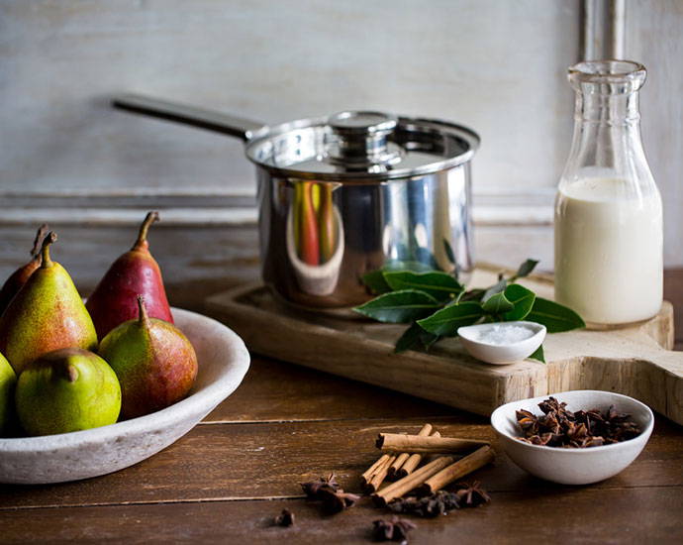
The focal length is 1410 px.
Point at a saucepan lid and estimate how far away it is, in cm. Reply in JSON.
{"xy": [361, 147], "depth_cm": 101.9}
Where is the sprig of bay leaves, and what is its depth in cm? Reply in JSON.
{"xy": [456, 305], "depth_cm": 95.3}
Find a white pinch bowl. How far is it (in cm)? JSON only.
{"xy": [574, 459], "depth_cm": 81.6}
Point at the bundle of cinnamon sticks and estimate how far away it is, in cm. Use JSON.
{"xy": [411, 458], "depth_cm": 86.5}
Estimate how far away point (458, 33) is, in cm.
116.5
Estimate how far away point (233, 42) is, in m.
1.180
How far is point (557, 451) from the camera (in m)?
0.814
